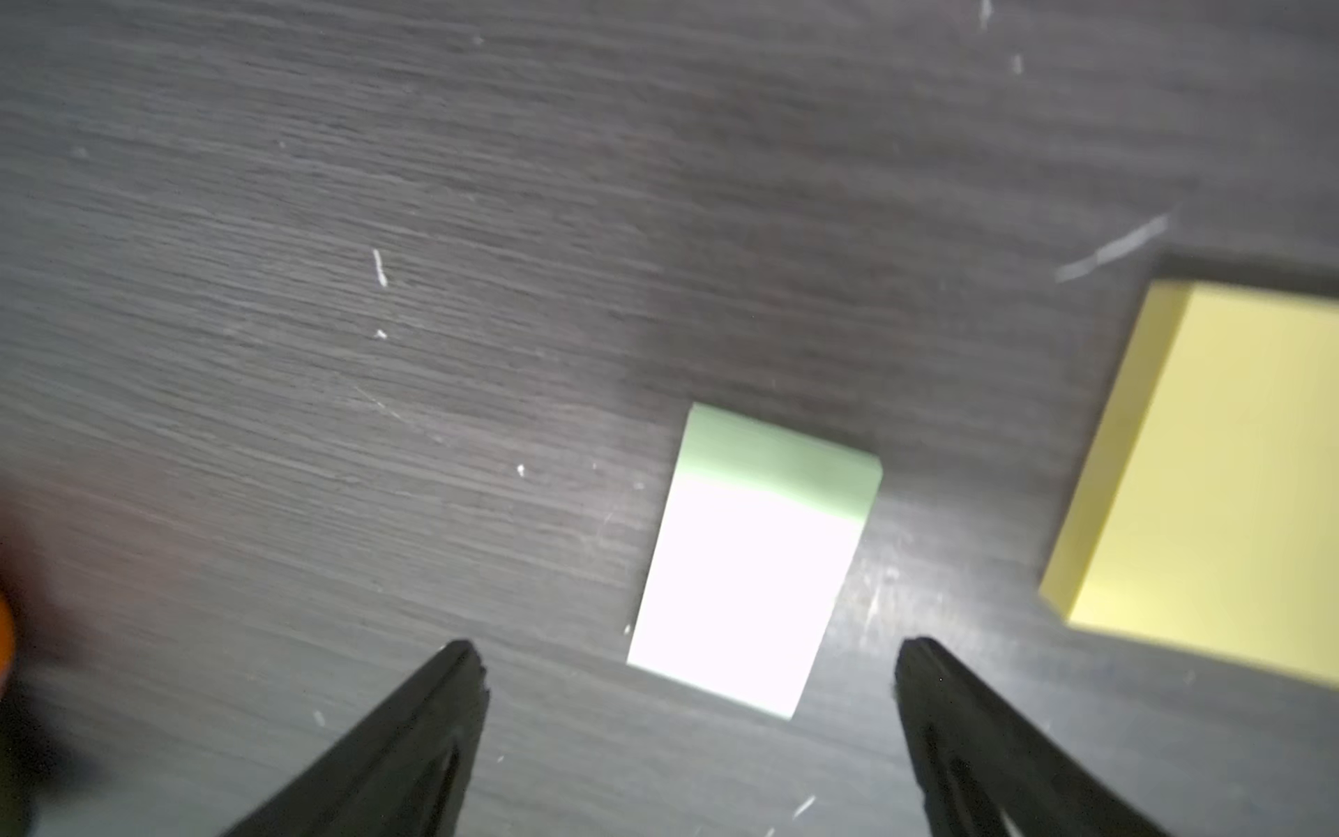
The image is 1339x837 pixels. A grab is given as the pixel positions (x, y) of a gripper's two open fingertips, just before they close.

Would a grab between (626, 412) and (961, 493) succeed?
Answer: No

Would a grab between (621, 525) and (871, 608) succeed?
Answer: Yes

